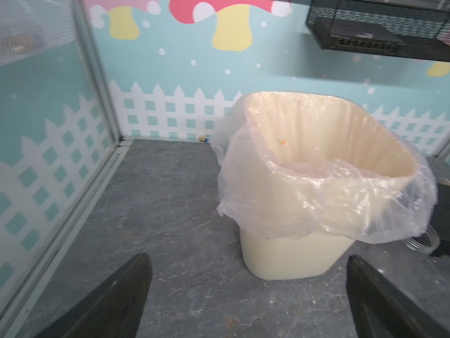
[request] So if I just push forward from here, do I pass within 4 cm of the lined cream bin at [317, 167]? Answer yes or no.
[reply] No.
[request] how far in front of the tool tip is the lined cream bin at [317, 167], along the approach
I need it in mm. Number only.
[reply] 122
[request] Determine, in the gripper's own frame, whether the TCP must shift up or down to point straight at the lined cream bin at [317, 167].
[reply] down
